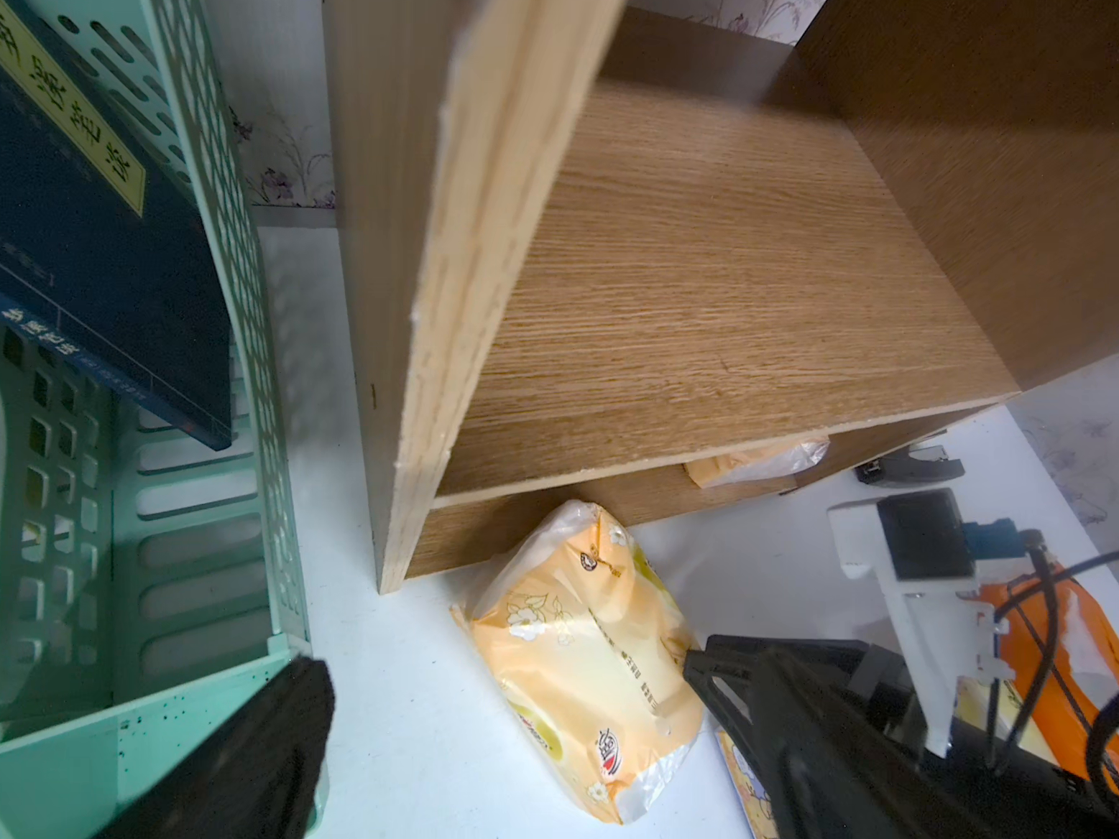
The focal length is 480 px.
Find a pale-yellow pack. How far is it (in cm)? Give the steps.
Pixel: (578, 631)
Edges: (521, 544), (670, 775)
Apparent size = √((670 - 521)² + (775 - 544)²) = 275 px
True size ≈ 13.2 cm
Depth = focal length × true size / apparent size = 480 × 13.2 / 275 = 23.0 cm
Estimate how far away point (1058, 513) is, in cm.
49.8
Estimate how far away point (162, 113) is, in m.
0.256
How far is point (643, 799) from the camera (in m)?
0.237
